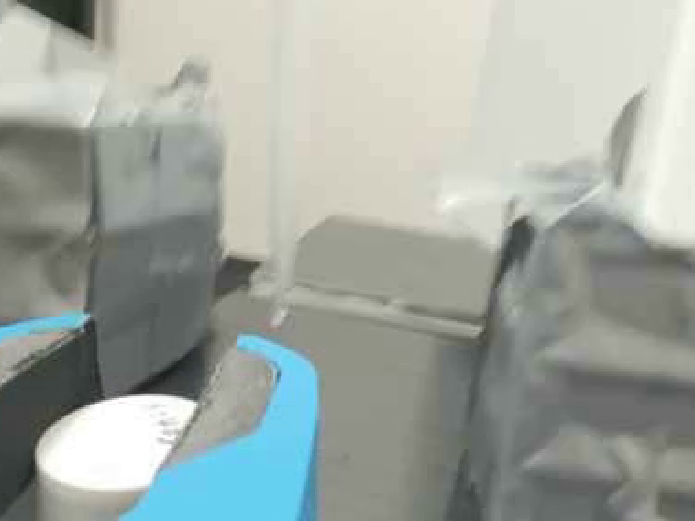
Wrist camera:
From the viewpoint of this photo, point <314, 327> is 17.6 in away.
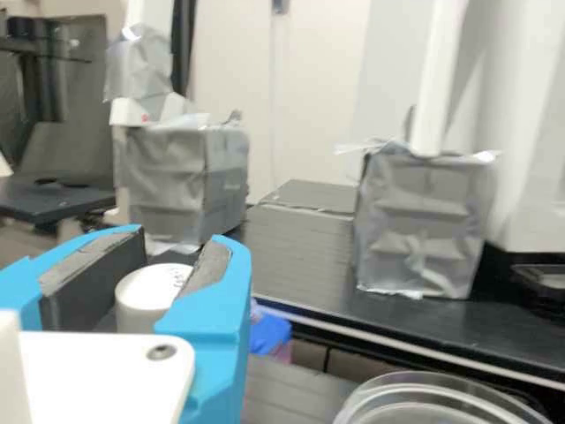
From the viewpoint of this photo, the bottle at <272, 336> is 10.5 in away.
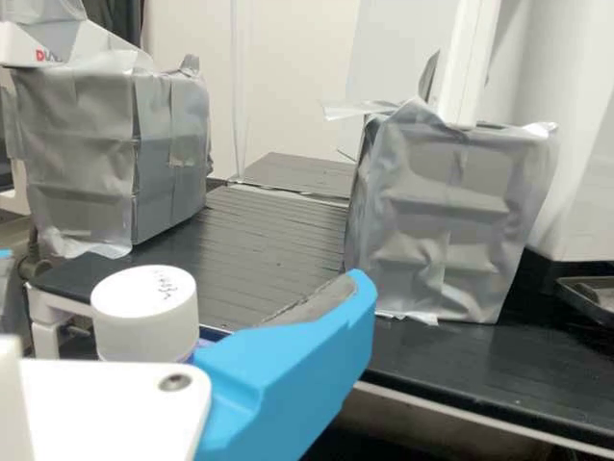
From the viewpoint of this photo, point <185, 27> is 37.8 in away.
